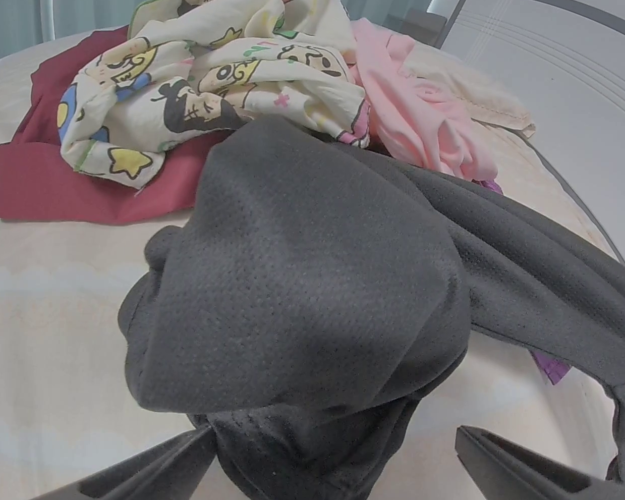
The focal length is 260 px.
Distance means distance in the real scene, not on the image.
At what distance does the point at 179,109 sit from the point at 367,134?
0.103 m

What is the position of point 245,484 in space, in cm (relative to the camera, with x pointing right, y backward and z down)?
(-2.5, -6.7, 7.9)

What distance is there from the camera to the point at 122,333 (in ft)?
0.308

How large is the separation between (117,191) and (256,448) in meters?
0.148

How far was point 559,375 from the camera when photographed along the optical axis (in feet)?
0.398

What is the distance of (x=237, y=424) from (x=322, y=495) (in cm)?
3.9

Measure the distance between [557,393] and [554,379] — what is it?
0.51 inches

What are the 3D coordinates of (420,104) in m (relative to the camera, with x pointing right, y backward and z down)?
(0.068, -0.158, -0.099)

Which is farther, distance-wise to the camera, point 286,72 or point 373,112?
point 373,112

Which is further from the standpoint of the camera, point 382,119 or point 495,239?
point 382,119

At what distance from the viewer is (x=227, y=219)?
63mm

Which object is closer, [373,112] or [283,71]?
[283,71]

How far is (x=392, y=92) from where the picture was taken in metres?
0.156

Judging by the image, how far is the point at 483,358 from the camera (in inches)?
5.02

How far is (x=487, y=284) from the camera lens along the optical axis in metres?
0.100

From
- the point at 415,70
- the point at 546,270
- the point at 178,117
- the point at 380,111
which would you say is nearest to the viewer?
the point at 546,270

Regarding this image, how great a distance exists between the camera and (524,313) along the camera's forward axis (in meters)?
0.089

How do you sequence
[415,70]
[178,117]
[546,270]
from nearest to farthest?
1. [546,270]
2. [178,117]
3. [415,70]

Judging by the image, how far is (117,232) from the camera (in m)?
0.130

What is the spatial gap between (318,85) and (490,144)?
0.499 meters

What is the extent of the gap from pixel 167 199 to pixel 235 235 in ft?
0.339

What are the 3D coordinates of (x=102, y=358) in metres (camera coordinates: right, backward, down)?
(-0.091, -0.088, 0.041)

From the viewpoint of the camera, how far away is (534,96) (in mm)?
512
